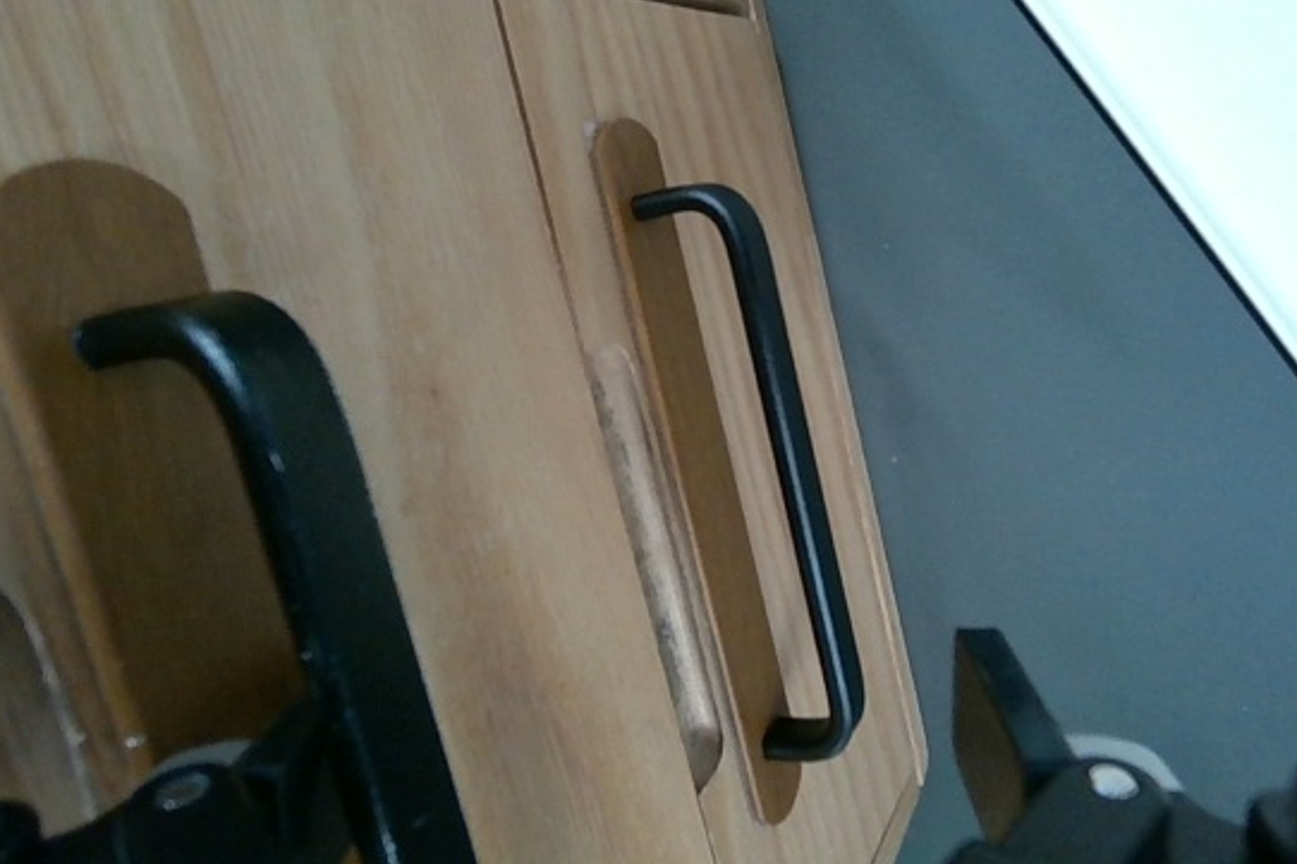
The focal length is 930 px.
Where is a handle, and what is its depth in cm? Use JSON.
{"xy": [235, 341], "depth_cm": 11.7}
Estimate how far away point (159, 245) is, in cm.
13.7
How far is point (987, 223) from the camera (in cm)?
34.4
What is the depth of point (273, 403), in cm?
11.7
